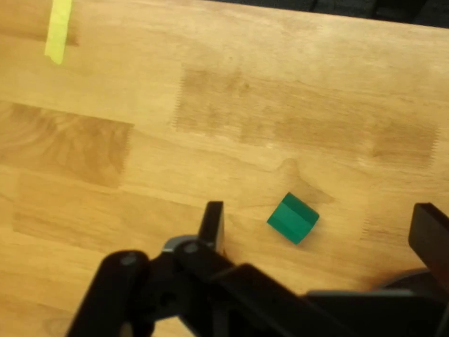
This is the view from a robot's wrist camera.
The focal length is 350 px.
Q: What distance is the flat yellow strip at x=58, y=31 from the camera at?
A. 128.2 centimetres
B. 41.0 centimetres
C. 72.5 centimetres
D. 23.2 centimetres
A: B
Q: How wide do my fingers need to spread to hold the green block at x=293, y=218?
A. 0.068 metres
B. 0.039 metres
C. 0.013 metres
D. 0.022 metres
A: B
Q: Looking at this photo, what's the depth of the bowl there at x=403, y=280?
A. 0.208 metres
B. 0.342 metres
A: B
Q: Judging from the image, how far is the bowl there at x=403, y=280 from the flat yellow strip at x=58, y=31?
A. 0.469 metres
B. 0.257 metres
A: A
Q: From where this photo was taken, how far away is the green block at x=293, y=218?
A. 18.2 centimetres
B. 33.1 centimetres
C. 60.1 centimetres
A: B
